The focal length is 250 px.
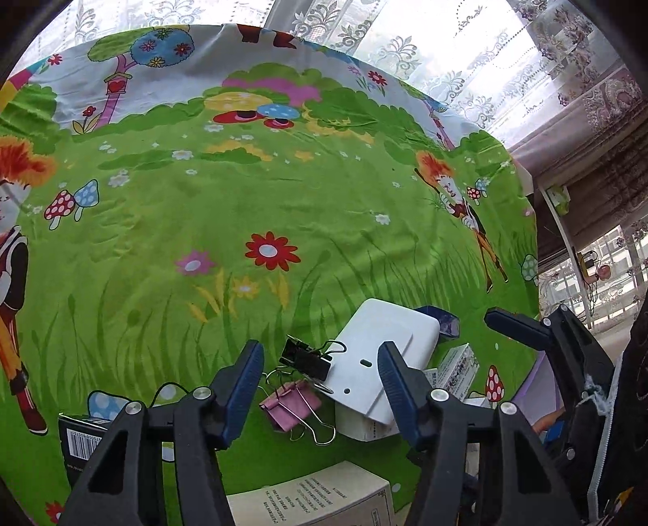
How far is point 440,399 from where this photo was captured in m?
0.072

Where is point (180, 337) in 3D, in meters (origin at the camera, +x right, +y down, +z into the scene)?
(-0.088, 0.036, 0.137)

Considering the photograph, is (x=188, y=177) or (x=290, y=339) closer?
(x=290, y=339)

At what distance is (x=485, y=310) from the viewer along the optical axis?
28.2 centimetres

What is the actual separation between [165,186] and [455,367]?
0.294m

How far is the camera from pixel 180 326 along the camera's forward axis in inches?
5.50

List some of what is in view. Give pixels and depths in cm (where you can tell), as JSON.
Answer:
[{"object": "cartoon cloth", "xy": [243, 202], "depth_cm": 19.2}, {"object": "white plastic block", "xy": [381, 330], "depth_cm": 15.8}, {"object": "black barcoded box", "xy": [81, 441]}, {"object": "beige box", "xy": [312, 502]}, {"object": "dark blue box", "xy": [444, 322]}, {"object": "pink binder clip", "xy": [290, 407], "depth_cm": 13.1}]

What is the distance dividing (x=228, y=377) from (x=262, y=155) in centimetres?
20.9

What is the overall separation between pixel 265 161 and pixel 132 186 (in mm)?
127

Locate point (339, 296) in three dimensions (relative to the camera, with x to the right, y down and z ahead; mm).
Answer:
(15, 13, 196)

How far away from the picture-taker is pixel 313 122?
0.277 metres

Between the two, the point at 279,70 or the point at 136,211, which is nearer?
the point at 136,211

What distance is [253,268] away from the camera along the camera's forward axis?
175mm

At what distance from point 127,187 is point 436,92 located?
707 millimetres

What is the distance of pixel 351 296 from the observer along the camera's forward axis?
20.1 cm

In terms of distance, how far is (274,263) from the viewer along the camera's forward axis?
184 mm

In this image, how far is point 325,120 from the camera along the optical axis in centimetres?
28.8

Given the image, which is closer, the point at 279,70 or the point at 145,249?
the point at 145,249
